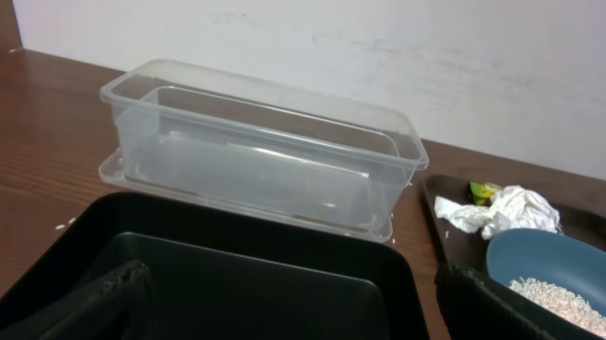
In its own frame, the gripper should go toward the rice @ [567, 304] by 27.1 cm right and 19.4 cm down.
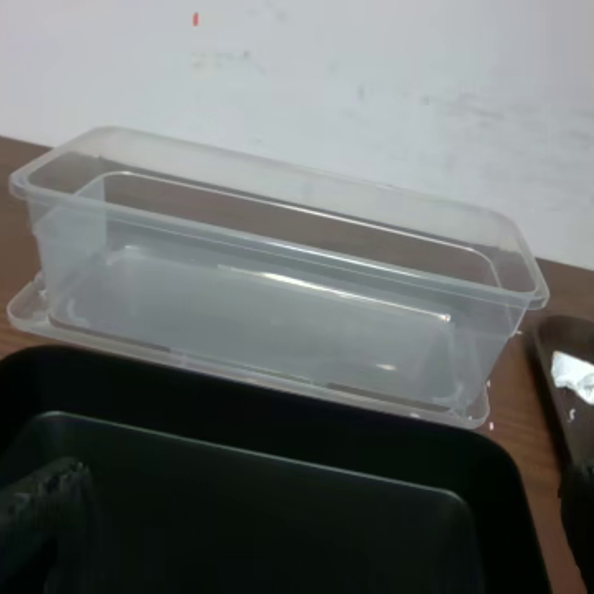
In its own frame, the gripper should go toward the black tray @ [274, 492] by 2.7 cm left and 14.2 cm down.
